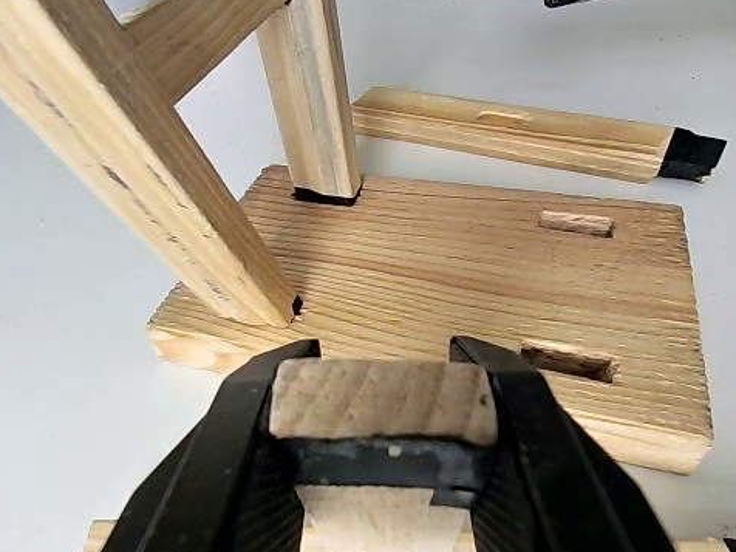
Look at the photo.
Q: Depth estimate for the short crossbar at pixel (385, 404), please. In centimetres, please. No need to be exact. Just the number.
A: 7
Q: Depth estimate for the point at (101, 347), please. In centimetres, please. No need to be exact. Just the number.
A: 24
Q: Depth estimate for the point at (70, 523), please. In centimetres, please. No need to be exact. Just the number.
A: 18
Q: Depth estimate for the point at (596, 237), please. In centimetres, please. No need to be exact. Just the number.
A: 23
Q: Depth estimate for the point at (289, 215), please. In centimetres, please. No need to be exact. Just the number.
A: 26
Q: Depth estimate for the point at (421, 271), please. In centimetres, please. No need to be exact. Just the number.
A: 22
